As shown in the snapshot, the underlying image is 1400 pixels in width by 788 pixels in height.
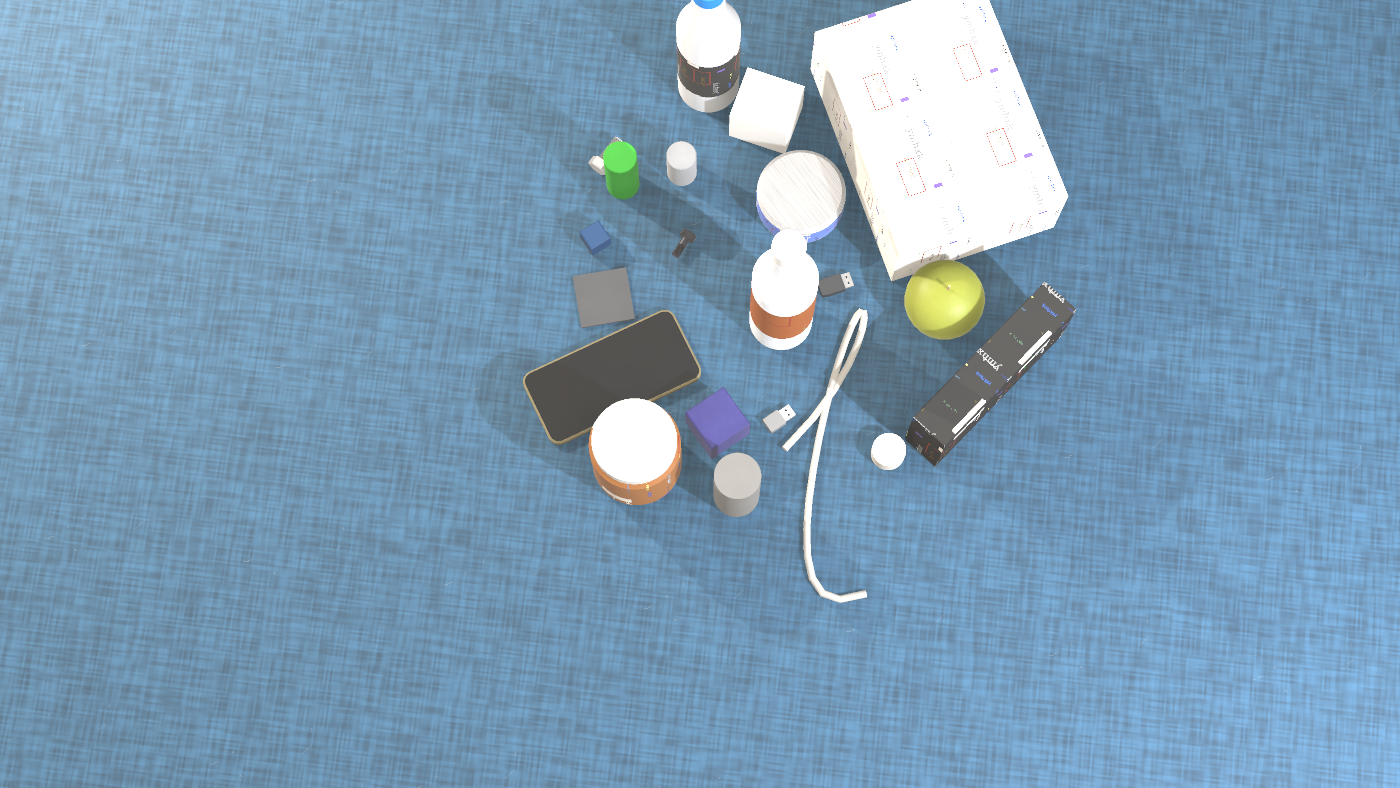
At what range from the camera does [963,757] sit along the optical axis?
2.058 meters

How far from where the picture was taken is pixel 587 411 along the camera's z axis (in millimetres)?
2128

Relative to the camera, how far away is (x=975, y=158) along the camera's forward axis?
209.7cm

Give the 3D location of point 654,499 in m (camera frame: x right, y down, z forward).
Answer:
(-0.042, 0.098, 2.100)

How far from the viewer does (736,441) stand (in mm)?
2123

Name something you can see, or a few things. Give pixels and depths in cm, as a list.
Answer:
- tile (603, 297): 216.0 cm

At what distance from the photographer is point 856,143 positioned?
6.914 feet

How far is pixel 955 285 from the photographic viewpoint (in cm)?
209.4

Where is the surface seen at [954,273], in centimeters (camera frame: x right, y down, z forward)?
(23.6, -11.2, 209.9)

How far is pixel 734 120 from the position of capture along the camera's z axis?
7.081 ft

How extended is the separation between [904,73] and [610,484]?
0.474 m

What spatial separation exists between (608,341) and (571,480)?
0.450 feet

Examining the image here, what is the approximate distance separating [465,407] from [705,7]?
0.442 m

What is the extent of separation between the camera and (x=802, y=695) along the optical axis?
6.797ft

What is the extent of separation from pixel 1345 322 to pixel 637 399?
68.5cm
